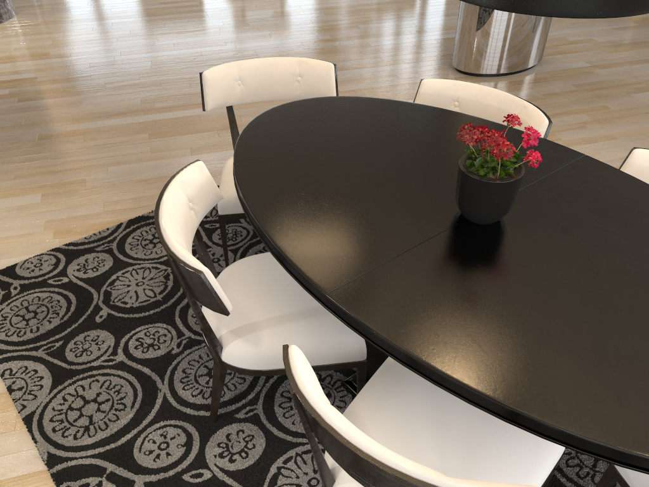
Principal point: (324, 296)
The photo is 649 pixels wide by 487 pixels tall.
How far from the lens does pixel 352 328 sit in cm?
142

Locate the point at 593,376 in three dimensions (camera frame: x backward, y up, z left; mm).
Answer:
(-1252, -177, -602)

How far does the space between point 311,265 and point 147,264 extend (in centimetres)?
146

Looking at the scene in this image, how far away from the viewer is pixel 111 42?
519cm

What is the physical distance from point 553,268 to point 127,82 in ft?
13.2

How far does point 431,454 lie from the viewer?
148 cm

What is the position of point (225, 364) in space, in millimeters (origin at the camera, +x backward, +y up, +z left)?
(-1876, -225, 330)

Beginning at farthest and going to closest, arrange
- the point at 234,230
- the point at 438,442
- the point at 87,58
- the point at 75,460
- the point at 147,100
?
1. the point at 87,58
2. the point at 147,100
3. the point at 234,230
4. the point at 75,460
5. the point at 438,442

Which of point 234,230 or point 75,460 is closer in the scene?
point 75,460

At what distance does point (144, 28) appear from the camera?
5.51 m

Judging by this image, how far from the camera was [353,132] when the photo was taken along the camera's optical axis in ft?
7.03

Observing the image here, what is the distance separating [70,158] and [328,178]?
7.86ft

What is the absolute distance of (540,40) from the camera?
14.9ft

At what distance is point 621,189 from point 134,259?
2141 mm

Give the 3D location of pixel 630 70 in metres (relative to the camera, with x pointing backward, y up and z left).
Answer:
(-4.66, 1.89, -2.55)

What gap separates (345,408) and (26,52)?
15.7 feet

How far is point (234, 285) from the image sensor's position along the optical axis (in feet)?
6.58

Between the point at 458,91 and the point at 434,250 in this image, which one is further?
the point at 458,91

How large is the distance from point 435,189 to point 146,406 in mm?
1320

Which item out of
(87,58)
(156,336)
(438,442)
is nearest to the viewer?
(438,442)

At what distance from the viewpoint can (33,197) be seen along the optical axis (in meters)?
3.23

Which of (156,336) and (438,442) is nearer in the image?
(438,442)

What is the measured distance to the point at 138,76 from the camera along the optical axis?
4.59 meters
